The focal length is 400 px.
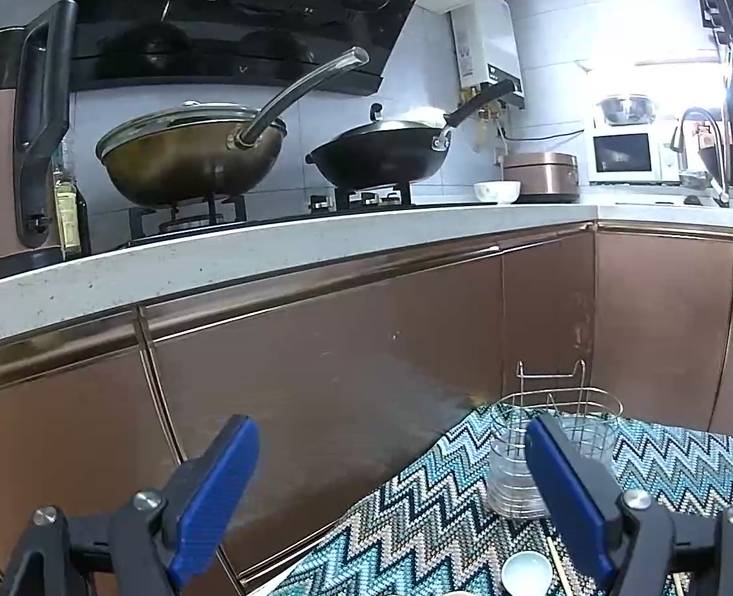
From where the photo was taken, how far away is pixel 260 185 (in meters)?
0.953

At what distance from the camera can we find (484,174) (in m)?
1.569

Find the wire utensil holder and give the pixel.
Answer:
(510, 469)

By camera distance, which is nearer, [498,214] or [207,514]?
[207,514]

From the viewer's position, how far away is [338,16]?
32.78 inches

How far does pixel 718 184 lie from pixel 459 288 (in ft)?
3.930

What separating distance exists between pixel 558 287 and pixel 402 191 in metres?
0.419

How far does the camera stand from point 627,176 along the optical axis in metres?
1.316

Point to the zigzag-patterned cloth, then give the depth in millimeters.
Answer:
(450, 528), 382 millimeters

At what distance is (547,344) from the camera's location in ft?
2.736

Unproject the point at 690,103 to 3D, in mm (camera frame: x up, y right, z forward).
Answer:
(815, 1292, 1054)

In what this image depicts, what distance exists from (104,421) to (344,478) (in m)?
0.298

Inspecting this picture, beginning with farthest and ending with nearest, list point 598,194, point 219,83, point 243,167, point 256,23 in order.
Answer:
1. point 598,194
2. point 219,83
3. point 256,23
4. point 243,167

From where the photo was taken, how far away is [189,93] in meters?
0.780

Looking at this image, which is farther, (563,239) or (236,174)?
(563,239)

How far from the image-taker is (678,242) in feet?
2.746

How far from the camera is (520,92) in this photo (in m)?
1.486

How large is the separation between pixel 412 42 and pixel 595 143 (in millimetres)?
869

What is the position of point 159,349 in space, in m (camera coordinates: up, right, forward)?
(-0.043, -0.179, 0.306)
